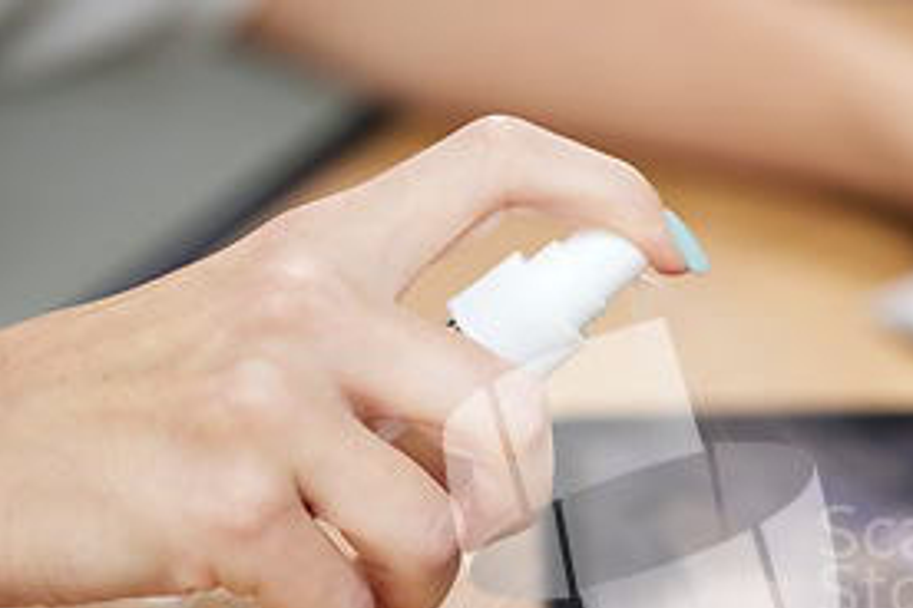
Give the depth of the white spray nozzle relative to the camera.
=> The camera is 53.2 centimeters from the white spray nozzle.
Any idea how wide the white spray nozzle is?
=> 2.4 centimeters
